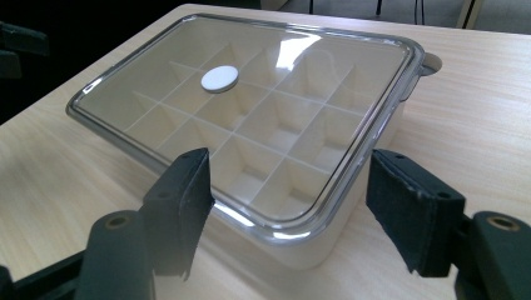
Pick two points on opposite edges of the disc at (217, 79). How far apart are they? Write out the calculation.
True size ~ 3.2 cm
Edge pixels: (202, 85), (237, 73)
Size in pixels = sqrt((237 - 202)**2 + (85 - 73)**2) = 37 px
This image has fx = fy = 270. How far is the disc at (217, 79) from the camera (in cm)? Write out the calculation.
Distance = focal length * true size / size in pixels = 270 * 3.2 / 37 = 23.4 cm
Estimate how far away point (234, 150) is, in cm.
25.1
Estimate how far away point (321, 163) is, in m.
0.26
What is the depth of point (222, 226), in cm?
24.1
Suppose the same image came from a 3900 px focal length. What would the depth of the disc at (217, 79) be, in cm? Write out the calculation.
Distance = focal length * true size / size in pixels = 3900 * 3.2 / 37 = 337.3 cm
